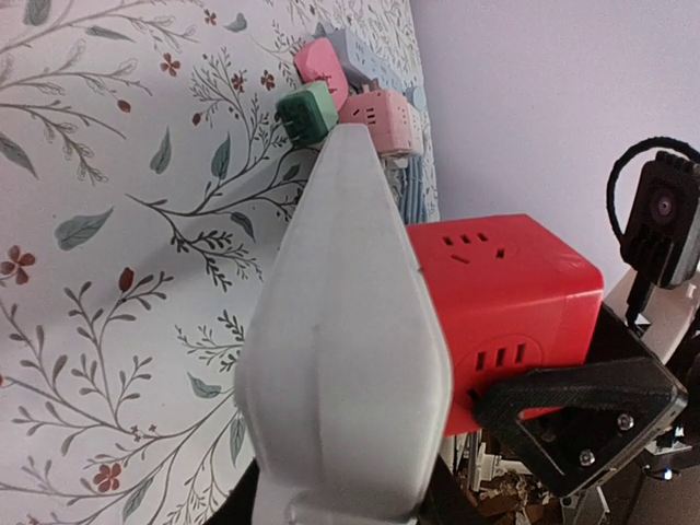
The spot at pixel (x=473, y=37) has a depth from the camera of 71 centimetres.
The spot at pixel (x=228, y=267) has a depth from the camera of 22 centimetres.
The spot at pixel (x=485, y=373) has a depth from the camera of 10 centimetres.
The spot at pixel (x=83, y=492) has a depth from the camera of 12 centimetres.
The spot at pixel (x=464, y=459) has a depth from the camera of 119 centimetres.
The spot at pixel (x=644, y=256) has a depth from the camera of 13 centimetres.
